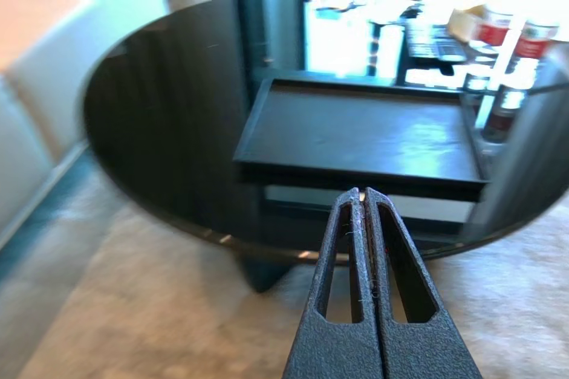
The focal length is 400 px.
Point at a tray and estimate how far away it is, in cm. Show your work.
Pixel: (337, 136)
Endpoints: (244, 128), (475, 147)
Apparent size = √((475 − 244)² + (147 − 128)²) = 232 px
Real size ≈ 36.1 cm
Distance = focal length × real size ÷ apparent size = 400 × 36.1 ÷ 232 = 62.2 cm
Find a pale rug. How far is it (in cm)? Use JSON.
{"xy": [165, 346], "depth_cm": 84.0}
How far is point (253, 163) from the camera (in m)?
0.553
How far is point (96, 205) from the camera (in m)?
1.099
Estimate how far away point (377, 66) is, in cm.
79.8
